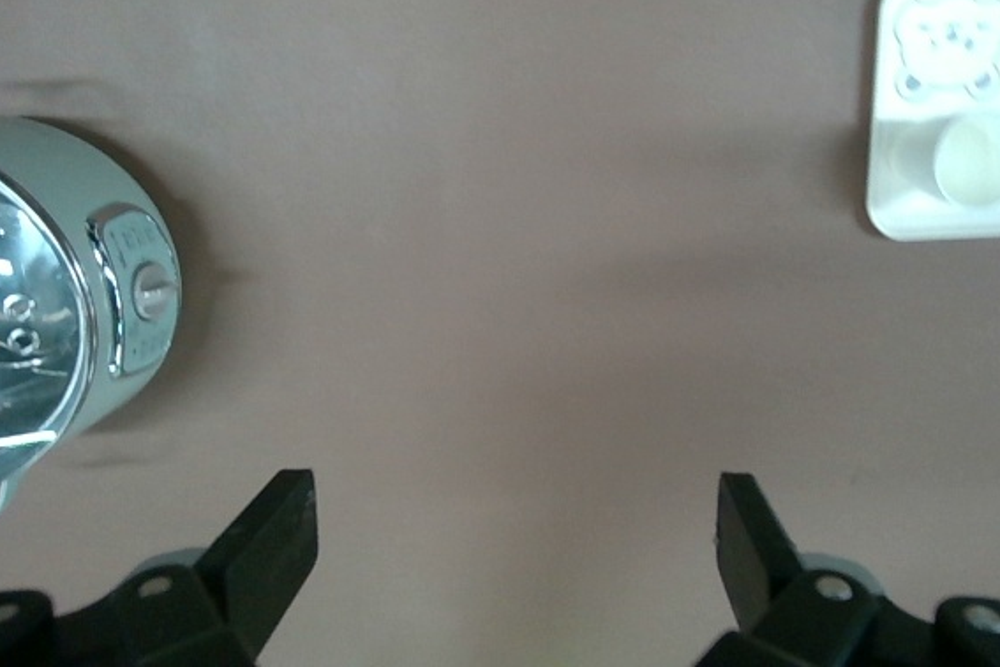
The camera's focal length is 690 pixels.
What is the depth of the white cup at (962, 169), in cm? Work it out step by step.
Real size ≈ 6.8 cm
Edges: (962, 115), (962, 205)
Size in the image = 205 - 115 = 90 px
Depth = focal length · real size / size in the image = 690 · 6.8 / 90 = 52.1 cm
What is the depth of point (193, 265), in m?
0.56
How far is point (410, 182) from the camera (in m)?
0.56
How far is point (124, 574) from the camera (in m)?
0.61
